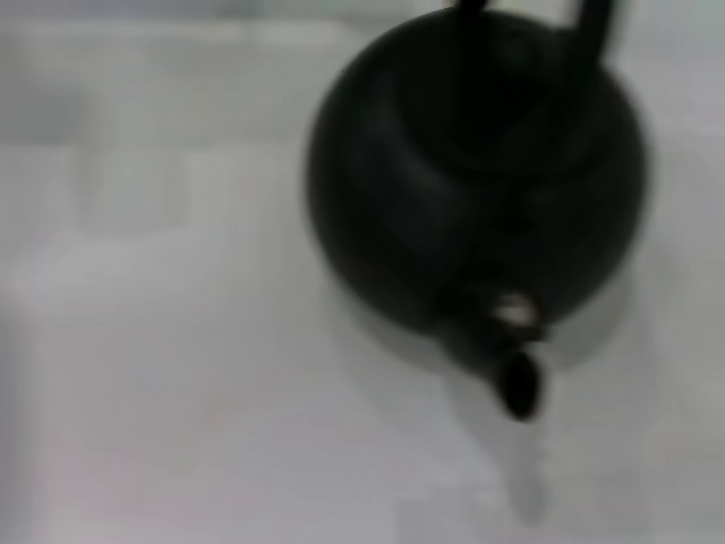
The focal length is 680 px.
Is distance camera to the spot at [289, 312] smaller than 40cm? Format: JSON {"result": true}
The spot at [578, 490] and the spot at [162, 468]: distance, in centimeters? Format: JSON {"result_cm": 14.9}
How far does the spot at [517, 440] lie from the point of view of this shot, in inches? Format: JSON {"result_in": 10.2}
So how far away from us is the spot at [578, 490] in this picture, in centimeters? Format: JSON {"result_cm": 25.2}
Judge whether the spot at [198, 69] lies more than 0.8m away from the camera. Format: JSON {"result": false}
